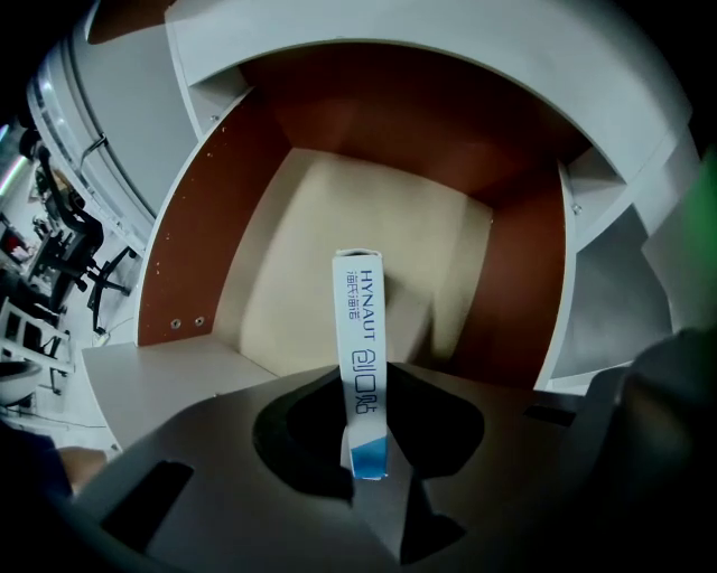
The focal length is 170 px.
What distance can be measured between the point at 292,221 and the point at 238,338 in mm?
161

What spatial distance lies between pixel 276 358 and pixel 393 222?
20.5cm

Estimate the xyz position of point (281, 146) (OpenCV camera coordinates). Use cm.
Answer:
(-10.4, -18.4, 17.5)

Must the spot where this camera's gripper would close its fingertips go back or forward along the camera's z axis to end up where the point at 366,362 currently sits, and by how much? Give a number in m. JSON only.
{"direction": "back", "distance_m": 0.027}

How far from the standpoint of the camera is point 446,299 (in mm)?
170

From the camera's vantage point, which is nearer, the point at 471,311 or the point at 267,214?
the point at 471,311

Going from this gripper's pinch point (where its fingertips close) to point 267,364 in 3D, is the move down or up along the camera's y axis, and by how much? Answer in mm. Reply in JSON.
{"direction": "down", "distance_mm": 42}

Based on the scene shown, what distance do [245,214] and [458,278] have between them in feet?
0.865

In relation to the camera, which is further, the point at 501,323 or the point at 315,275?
the point at 315,275

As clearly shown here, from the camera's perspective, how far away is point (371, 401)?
0.082m

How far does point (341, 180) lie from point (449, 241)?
5.74 inches

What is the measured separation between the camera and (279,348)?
6.91 inches

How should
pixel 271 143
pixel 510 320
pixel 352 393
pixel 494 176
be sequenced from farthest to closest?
pixel 271 143 → pixel 494 176 → pixel 510 320 → pixel 352 393

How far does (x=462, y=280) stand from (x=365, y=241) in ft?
0.378

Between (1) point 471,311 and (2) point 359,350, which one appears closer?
(2) point 359,350

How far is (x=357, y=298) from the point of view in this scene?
0.082 m

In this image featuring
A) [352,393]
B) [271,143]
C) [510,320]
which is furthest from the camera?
[271,143]

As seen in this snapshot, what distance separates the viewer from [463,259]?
172 mm

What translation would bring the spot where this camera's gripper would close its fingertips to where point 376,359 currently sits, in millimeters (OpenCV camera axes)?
(1, -14, -27)

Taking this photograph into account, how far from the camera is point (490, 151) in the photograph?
10.9 centimetres

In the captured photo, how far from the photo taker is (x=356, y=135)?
15.2cm

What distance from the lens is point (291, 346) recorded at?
17.5cm

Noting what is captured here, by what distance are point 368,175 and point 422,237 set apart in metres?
0.101

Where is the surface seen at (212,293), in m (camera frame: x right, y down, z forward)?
(-0.182, 0.012, 0.170)

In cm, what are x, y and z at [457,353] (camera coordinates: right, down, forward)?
(10.5, 7.4, 15.9)

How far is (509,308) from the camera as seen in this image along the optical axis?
110 mm

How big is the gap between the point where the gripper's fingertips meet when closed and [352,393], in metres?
0.031
